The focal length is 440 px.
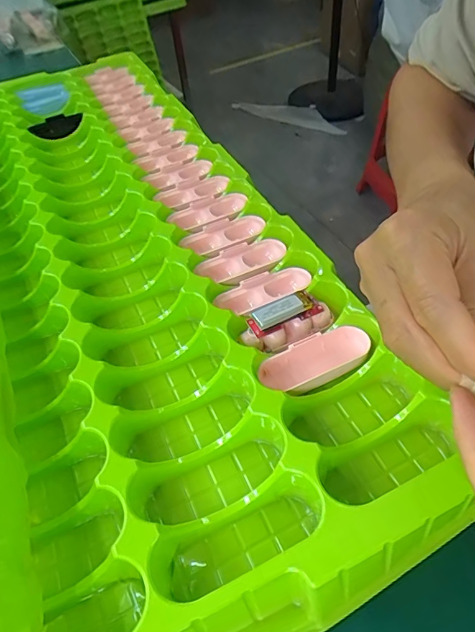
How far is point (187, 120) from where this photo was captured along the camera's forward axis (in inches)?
15.63

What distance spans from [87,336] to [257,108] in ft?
5.31

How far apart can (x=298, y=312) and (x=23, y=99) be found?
1.291 feet

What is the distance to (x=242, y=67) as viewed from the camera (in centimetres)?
172.9

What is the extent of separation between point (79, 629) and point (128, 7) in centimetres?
117.5

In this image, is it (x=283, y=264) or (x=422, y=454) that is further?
(x=283, y=264)

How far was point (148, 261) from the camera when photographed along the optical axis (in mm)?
310

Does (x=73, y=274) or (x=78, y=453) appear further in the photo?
(x=73, y=274)

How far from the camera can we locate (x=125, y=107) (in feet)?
1.43

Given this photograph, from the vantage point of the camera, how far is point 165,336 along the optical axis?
27.7 cm

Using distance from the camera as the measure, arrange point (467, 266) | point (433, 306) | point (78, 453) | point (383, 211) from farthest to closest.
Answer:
1. point (383, 211)
2. point (78, 453)
3. point (467, 266)
4. point (433, 306)

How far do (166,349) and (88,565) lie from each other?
11.8 centimetres

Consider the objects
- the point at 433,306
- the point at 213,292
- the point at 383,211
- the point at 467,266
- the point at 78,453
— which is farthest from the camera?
the point at 383,211

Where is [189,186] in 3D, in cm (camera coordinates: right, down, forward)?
(-3.7, -10.2, 34.8)

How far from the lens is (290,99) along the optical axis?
176.5 cm

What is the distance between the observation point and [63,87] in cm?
45.7

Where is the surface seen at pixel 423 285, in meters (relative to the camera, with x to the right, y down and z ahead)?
(0.073, -0.012, 0.174)

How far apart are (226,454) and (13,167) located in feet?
1.00

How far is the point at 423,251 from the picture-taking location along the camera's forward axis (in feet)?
0.59

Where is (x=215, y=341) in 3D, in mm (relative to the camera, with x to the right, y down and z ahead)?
(-13, 14, 251)

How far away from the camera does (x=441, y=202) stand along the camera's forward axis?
7.77 inches

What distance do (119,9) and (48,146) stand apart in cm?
77.0
